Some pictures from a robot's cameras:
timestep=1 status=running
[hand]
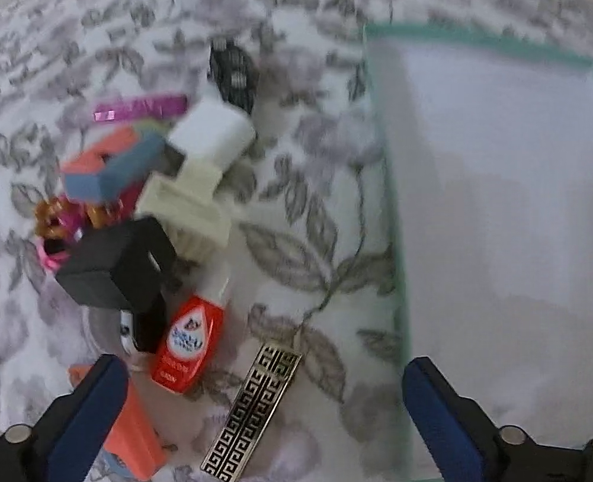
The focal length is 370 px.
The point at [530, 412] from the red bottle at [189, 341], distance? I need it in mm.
197

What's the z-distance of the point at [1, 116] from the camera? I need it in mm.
273

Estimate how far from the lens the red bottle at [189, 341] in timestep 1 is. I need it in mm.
173

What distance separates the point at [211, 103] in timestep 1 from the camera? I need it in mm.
214

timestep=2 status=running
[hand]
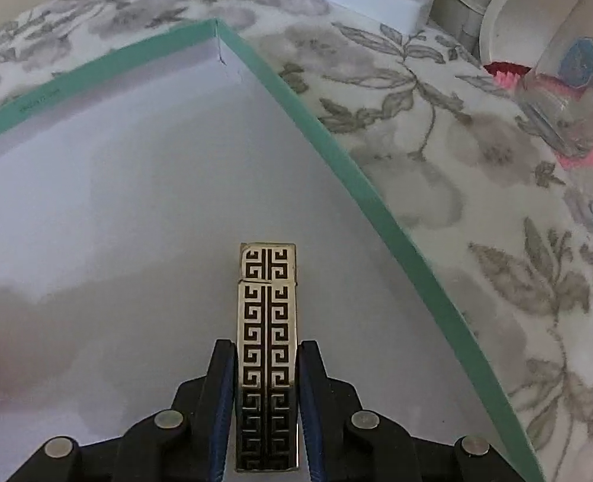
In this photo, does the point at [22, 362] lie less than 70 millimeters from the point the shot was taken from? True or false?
False

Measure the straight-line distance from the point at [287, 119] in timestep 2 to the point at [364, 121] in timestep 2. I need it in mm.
44

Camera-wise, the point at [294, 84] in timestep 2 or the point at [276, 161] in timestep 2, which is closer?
point at [276, 161] in timestep 2

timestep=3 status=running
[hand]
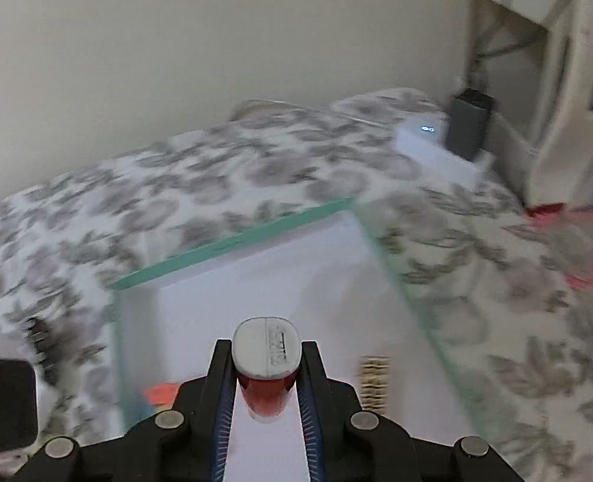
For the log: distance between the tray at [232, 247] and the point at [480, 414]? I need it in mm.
248

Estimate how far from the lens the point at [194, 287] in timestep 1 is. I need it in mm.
200

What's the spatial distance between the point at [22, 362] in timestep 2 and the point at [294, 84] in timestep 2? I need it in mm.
201

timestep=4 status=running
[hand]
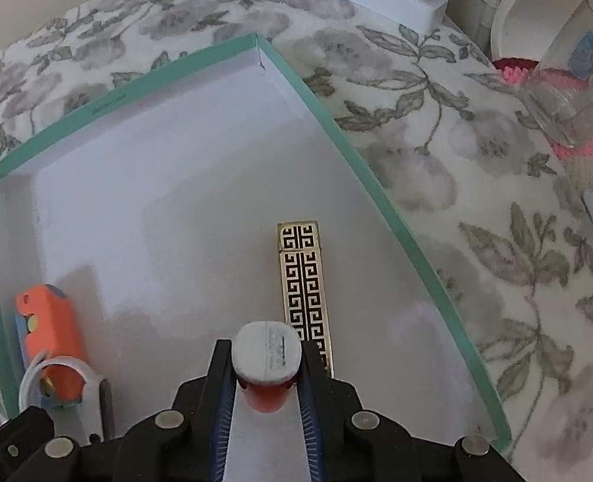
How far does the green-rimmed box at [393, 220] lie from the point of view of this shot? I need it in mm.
174

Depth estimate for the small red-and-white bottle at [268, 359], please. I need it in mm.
101

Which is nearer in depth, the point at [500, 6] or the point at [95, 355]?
point at [95, 355]

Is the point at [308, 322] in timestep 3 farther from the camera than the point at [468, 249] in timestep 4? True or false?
True

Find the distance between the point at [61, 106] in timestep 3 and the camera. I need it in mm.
428

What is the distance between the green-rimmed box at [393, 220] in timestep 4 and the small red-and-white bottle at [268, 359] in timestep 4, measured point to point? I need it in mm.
102

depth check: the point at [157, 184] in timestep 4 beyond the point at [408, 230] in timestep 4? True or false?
True

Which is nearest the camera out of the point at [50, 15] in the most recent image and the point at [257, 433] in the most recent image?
point at [257, 433] in the most recent image

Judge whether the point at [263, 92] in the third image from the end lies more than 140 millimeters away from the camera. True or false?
True

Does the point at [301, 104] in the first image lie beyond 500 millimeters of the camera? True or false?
False

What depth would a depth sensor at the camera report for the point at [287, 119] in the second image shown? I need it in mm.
176

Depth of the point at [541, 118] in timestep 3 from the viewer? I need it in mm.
354

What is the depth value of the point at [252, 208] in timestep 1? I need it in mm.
216

